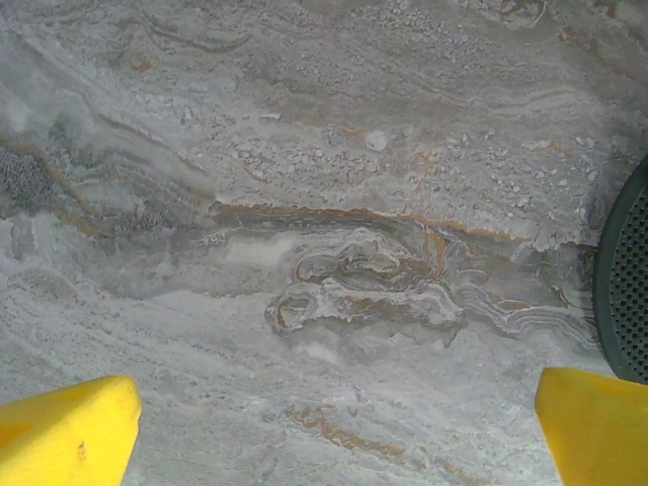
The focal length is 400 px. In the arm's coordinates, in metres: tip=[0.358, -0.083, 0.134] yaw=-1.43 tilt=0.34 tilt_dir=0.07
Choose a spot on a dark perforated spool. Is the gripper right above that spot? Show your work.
Dark perforated spool: pixel (622, 255)
Where the gripper would land: (329, 285)
Gap right in the image ≈ 0.158 m
Gap up in the image ≈ 0.015 m
Image right, in the arm's axes = (cos(yaw), sin(yaw)) = (cos(-1.43), sin(-1.43)) = (0.140, -0.990)
Image up, in the arm's axes = (-sin(yaw), cos(yaw)) = (0.990, 0.140)
Move = gap right × image right + gap up × image up = 0.158 × (0.140, -0.990) + 0.015 × (0.990, 0.140) = (0.037, -0.154) m
Target = tip + move = (0.358, -0.083) + (0.037, -0.154) = (0.395, -0.237) m
Distance to move = √(0.037² + (-0.154)²) = 0.158 m
Lined up (within 0.02 m)? 0.158 ≥ 0.02, so no
